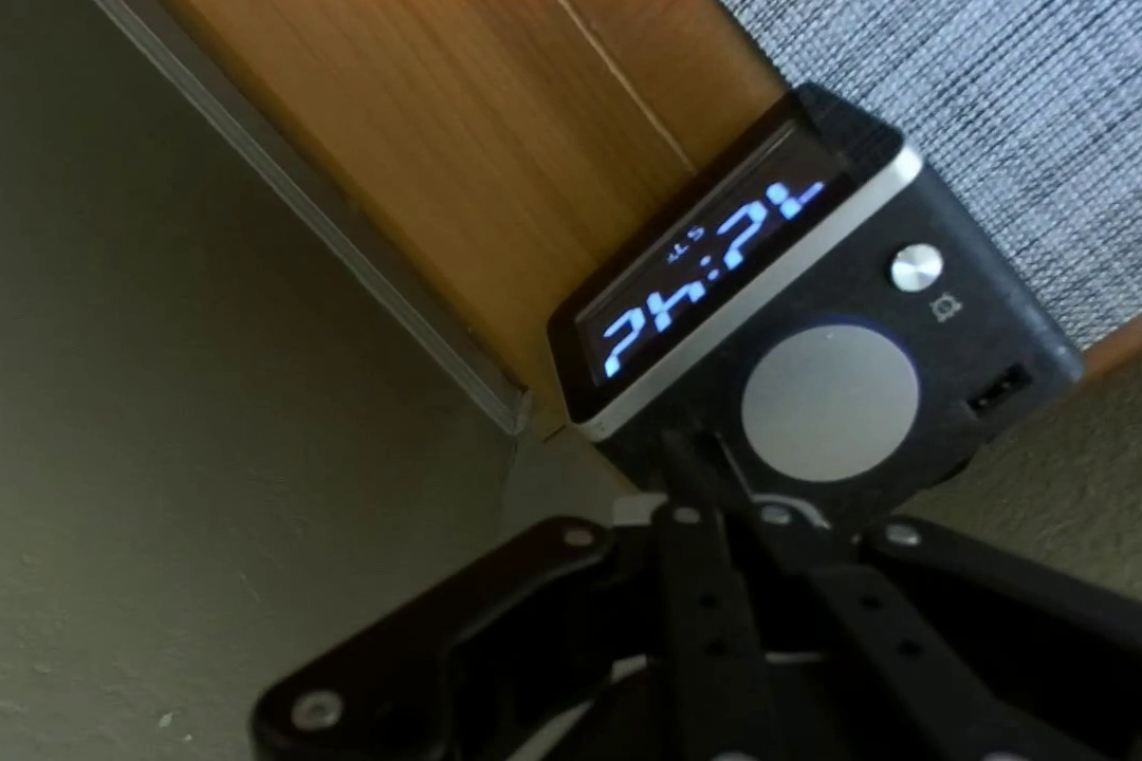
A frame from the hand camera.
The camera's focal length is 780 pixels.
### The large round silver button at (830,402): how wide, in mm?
~39 millimetres

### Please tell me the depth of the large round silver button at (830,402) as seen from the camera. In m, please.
~0.177 metres

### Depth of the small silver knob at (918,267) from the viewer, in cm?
~16.6 centimetres

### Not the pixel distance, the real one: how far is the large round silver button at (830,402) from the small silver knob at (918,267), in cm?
~3.4 centimetres

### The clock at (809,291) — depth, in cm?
~17.0 centimetres

